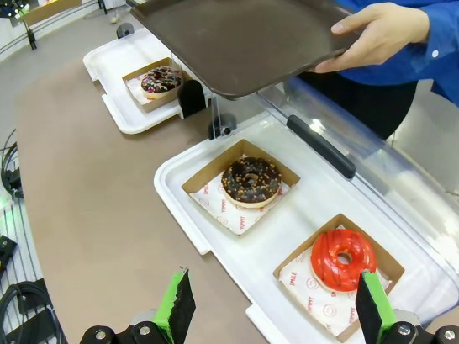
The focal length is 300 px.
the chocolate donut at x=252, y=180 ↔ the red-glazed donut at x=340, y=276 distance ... 7.9 inches
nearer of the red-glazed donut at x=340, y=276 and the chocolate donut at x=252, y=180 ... the red-glazed donut
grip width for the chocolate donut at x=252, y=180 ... 3.6 inches
